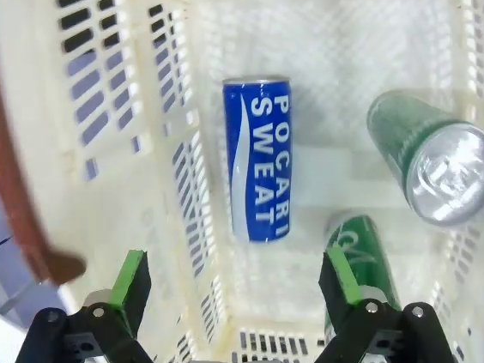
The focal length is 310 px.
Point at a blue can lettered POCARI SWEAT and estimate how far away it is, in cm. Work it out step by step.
Location: (258, 158)
Edges: (228, 162), (291, 158)
Size in the image = √((291 − 228)² + (162 − 158)²) = 63 px
Actual size ≈ 4.5 cm
Distance from the camera = focal length × actual size / size in the image = 310 × 4.5 / 63 = 22.1 cm
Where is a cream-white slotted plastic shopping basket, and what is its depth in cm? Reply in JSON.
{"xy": [110, 85], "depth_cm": 15.7}
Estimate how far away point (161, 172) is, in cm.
20.8
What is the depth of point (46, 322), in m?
0.083
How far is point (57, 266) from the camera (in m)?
0.116
